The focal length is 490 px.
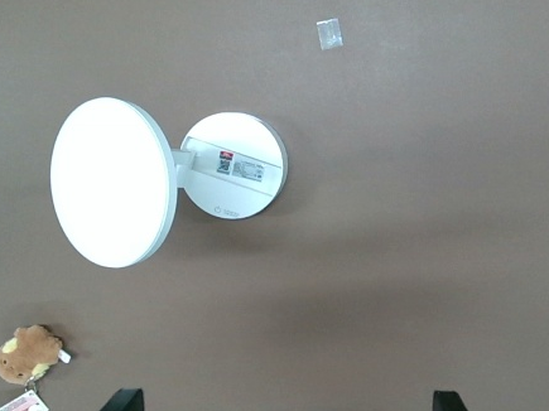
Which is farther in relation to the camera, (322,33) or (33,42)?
(33,42)

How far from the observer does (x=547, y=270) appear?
21.03 inches

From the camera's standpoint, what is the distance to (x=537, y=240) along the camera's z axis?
20.90 inches

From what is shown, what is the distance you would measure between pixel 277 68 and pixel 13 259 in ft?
1.329

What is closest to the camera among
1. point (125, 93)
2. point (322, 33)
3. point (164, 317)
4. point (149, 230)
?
point (149, 230)

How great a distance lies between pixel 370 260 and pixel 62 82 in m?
0.413

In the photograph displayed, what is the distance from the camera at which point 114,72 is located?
58.0 cm

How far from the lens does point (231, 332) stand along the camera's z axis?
1.997ft

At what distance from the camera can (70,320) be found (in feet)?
2.104

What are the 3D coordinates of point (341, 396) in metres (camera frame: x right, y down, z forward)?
(0.084, 0.239, 0.599)

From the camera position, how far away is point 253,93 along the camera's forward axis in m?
0.558

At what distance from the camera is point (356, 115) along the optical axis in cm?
54.3

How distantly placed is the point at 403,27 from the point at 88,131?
346 millimetres

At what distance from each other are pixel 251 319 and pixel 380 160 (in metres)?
0.247

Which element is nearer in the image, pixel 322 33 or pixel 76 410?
pixel 322 33

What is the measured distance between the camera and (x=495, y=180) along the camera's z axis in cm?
52.9

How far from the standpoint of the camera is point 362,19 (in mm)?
526

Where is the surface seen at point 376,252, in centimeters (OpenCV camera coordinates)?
(12.0, 5.5, 56.4)

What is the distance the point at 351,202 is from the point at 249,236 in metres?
0.128

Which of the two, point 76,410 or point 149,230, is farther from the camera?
point 76,410

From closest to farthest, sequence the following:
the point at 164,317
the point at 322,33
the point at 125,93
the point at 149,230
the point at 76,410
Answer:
1. the point at 149,230
2. the point at 322,33
3. the point at 125,93
4. the point at 164,317
5. the point at 76,410

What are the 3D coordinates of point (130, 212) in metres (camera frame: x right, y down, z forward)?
(-0.096, 0.005, 0.340)

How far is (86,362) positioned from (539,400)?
0.570 meters
